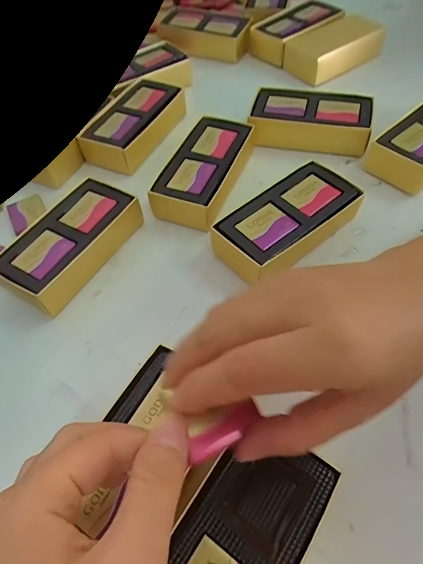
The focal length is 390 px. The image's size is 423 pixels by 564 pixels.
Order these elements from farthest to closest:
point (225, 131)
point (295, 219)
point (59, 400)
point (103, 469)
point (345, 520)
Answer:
point (225, 131) → point (295, 219) → point (59, 400) → point (345, 520) → point (103, 469)

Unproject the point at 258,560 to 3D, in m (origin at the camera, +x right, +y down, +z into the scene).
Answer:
(0.022, 0.130, 0.180)

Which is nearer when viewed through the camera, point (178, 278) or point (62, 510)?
point (62, 510)

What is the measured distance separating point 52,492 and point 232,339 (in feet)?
0.254

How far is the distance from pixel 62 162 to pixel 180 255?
0.543ft

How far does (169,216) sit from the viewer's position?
1.093ft

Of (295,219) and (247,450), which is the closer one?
(247,450)

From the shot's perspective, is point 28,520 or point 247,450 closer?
point 28,520

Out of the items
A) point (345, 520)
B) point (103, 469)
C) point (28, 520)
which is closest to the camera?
point (28, 520)

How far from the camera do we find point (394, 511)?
21.1cm

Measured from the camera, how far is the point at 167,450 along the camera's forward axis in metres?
0.139

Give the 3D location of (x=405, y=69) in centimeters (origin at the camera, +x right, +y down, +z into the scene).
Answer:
(32.2, -35.2, 64.5)

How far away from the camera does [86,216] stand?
31.3 centimetres

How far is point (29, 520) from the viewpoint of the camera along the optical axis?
11.5 centimetres

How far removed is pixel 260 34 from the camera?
47.1cm

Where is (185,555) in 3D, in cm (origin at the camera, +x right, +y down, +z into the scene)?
(-1.2, 12.8, 18.1)

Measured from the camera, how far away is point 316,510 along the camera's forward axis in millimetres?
190

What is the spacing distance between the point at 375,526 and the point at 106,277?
246 millimetres

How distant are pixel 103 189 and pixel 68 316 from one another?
0.369 ft

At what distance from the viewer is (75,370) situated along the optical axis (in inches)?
10.62

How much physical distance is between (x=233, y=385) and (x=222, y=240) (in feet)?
0.562

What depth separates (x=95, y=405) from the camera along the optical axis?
256 mm

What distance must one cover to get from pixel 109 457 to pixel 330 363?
88mm
